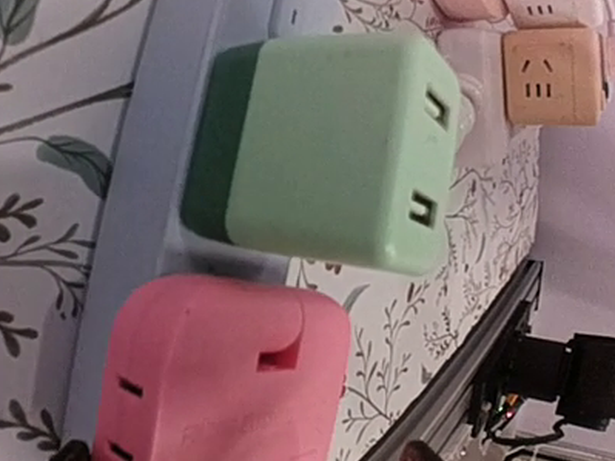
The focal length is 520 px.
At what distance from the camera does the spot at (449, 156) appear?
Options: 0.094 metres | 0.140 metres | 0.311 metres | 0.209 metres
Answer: 0.094 metres
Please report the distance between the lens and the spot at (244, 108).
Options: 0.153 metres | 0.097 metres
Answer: 0.097 metres
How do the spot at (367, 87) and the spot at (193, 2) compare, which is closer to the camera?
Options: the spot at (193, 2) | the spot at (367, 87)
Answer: the spot at (367, 87)
